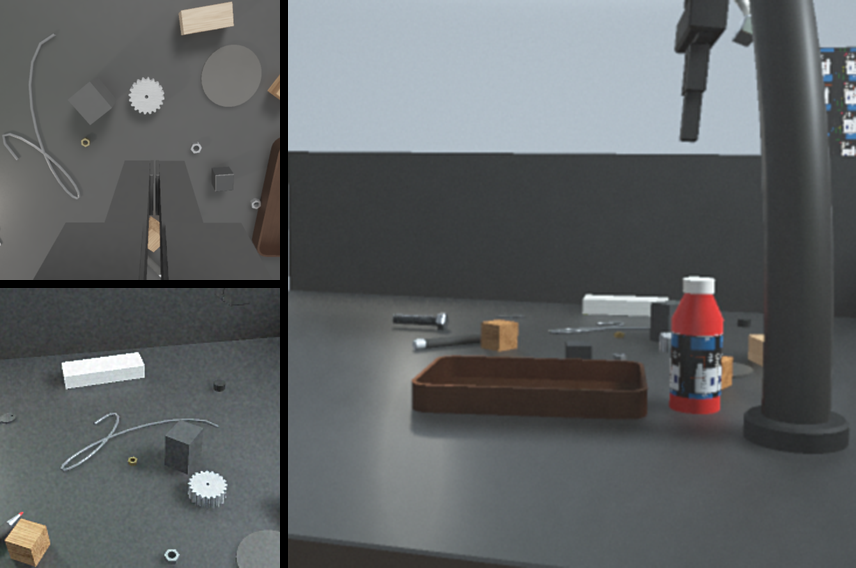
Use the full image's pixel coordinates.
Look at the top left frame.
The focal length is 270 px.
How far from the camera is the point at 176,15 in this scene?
0.383 meters

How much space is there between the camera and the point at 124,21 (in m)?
0.389

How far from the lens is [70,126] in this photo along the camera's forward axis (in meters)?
0.443

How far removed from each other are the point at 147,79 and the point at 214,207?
0.863ft

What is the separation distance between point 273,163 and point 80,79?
13.30 inches

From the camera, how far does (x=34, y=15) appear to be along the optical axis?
1.283 feet

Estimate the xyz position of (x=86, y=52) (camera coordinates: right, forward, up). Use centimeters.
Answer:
(-7.7, 40.4, 12.9)

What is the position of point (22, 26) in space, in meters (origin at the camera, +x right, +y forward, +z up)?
(-0.165, 0.396, 0.160)

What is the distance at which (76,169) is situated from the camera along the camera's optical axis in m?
0.468

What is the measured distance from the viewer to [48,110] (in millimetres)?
435

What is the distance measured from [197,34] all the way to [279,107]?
0.577 feet

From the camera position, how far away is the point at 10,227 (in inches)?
20.08

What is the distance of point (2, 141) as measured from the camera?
0.455m
